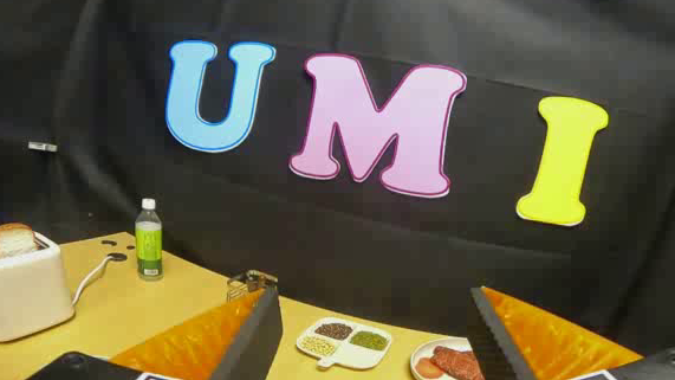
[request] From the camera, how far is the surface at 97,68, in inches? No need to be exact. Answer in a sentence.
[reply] Seen from the camera, the surface at 97,68 lies at a depth of 42 in.
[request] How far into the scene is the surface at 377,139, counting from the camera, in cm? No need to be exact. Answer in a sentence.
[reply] The z-distance from the camera to the surface at 377,139 is 81 cm.
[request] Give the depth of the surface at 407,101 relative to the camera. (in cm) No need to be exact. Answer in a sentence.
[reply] In this image, the depth of the surface at 407,101 is roughly 78 cm.
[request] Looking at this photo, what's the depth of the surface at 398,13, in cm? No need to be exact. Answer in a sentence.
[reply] The camera is separated from the surface at 398,13 by 76 cm.
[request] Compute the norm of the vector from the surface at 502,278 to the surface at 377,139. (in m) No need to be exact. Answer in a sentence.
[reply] Going straight from the surface at 502,278 to the surface at 377,139 covers 0.44 m.
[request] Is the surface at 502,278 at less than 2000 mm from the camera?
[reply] Yes.
